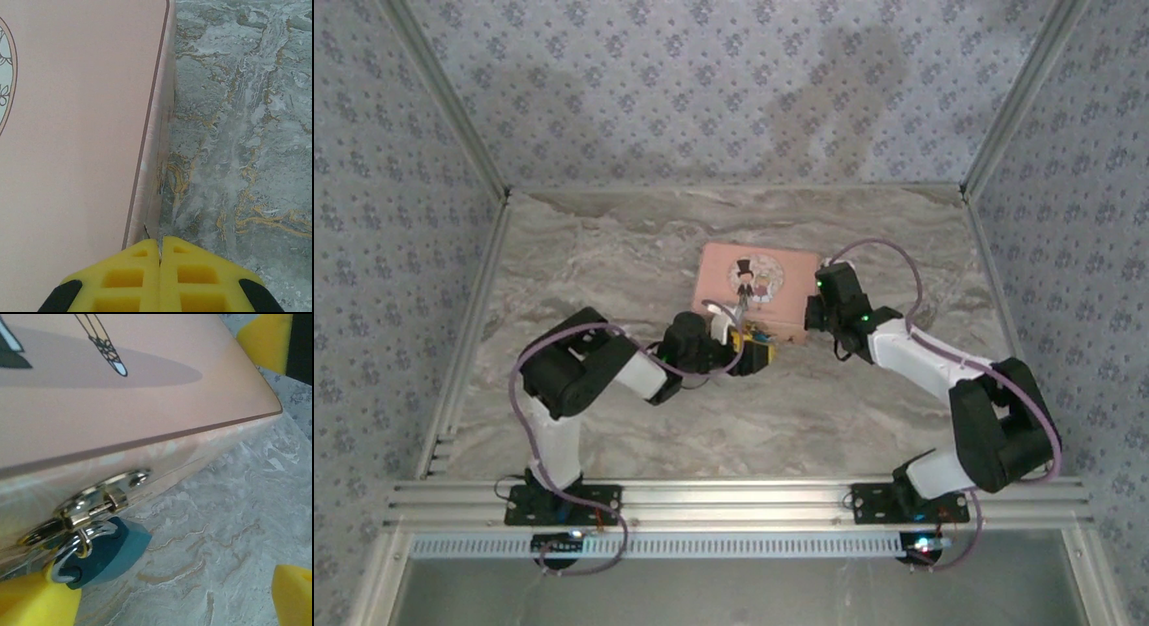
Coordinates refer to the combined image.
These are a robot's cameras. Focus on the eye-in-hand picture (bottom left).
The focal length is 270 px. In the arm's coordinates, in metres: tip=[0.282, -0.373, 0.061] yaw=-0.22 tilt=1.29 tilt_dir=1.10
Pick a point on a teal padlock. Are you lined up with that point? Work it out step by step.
Teal padlock: at (113, 550)
Spot straight below the gripper: (107, 607)
Gap right in the picture ≈ -0.024 m (as if seen from straight overhead; perspective puts the point's pixel right of the landing spot)
Gap up in the picture ≈ 0.002 m
Picture right, in the arm's axes = (cos(yaw), sin(yaw)) = (cos(-0.22), sin(-0.22)) = (0.976, -0.218)
Picture up, in the arm's axes = (-sin(yaw), cos(yaw)) = (0.218, 0.976)
Move = gap right × picture right + gap up × picture up = -0.024 × (0.976, -0.218) + 0.002 × (0.218, 0.976) = (-0.023, 0.007) m
New position = tip + move = (0.282, -0.373) + (-0.023, 0.007) = (0.259, -0.366) m
Distance to move = √((-0.023)² + 0.007²) = 0.024 m
Lined up (within 0.02 m)? 0.024 ≥ 0.02, so no
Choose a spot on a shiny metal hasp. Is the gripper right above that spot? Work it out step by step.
Shiny metal hasp: at (96, 503)
Spot straight below the gripper: (107, 607)
Gap right in the picture ≈ -0.042 m
Gap up in the picture ≈ -0.001 m
Picture right, in the arm's axes = (cos(yaw), sin(yaw)) = (cos(-0.22), sin(-0.22)) = (0.976, -0.218)
Picture up, in the arm's axes = (-sin(yaw), cos(yaw)) = (0.218, 0.976)
Move = gap right × picture right + gap up × picture up = -0.042 × (0.976, -0.218) + (-0.001) × (0.218, 0.976) = (-0.041, 0.008) m
New position = tip + move = (0.282, -0.373) + (-0.041, 0.008) = (0.241, -0.365) m
Distance to move = √((-0.041)² + 0.008²) = 0.042 m
Lined up (within 0.02 m)? 0.042 ≥ 0.02, so no
